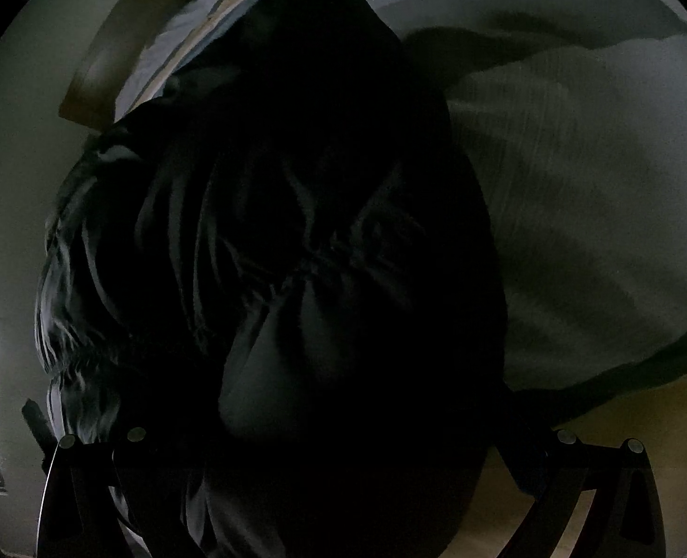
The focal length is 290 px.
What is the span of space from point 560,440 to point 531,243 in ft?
0.241

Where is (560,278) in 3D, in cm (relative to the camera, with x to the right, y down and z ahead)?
(8.3, -0.1, 8.8)

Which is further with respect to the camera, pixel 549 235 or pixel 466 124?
pixel 466 124

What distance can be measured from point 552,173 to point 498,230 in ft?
0.125

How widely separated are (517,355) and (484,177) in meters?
0.075

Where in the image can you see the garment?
(298,259)

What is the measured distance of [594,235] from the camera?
0.082 metres

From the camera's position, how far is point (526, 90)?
0.101 metres

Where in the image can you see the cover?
(581,203)

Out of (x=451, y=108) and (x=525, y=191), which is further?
(x=451, y=108)

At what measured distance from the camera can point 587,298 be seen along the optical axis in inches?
3.20

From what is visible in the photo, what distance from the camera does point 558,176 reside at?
9.2 cm

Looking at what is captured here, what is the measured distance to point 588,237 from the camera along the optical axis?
8.3 centimetres

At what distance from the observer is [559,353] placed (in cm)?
8.4

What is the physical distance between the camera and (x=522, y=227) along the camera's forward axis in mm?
99

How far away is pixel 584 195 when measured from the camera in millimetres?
85

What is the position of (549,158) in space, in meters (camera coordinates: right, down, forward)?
(0.089, -0.054, 0.095)

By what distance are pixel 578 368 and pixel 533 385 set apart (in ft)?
0.064
